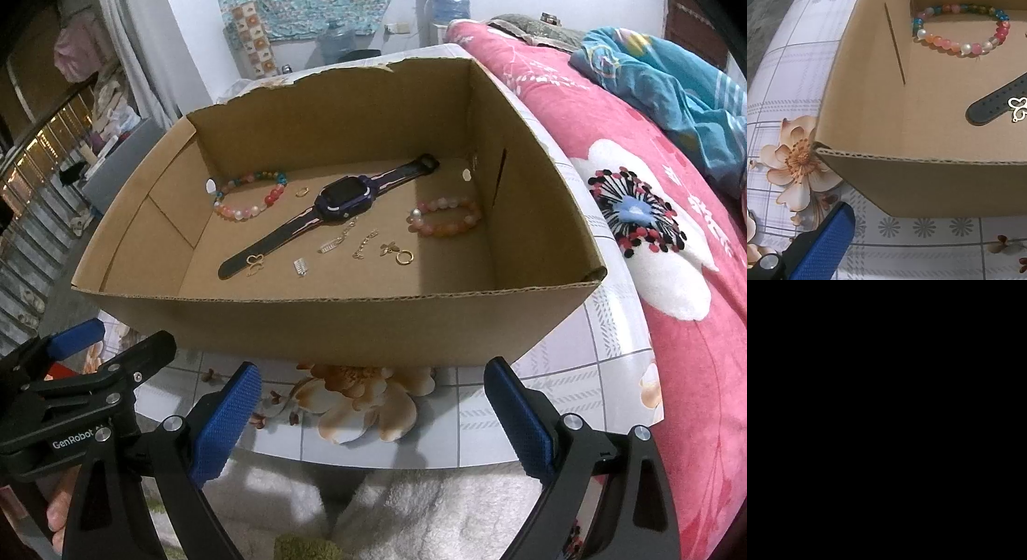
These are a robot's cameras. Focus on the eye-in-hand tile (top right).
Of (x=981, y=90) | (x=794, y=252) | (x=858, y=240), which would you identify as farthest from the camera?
(x=981, y=90)

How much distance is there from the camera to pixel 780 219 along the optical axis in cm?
20.0

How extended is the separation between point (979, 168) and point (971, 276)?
0.352ft

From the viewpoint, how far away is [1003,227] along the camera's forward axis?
0.163 metres

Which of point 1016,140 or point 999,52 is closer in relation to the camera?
point 1016,140

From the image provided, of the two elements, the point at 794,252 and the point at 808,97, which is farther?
the point at 808,97

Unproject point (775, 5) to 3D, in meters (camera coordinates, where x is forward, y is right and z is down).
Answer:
(1.217, -0.611, -0.646)

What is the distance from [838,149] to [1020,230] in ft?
0.429

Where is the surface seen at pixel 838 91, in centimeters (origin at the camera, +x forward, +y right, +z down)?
(10.2, -1.9, -1.7)

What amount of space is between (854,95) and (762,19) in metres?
1.354

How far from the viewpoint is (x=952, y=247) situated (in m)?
0.166

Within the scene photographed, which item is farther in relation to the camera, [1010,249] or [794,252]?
[1010,249]

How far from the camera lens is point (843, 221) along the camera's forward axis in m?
0.103

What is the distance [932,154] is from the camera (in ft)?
0.647

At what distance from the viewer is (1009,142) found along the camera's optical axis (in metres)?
0.186

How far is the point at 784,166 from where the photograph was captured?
0.219m

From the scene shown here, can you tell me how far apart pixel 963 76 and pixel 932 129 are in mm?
54

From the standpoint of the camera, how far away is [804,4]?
328 mm

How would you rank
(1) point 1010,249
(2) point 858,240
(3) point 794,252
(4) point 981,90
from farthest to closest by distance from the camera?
(4) point 981,90 → (2) point 858,240 → (1) point 1010,249 → (3) point 794,252

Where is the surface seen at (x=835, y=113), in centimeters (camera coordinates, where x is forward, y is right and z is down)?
(9.9, -1.9, -0.9)

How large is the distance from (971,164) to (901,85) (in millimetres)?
142

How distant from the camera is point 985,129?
0.642 ft

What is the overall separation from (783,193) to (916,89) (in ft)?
0.449
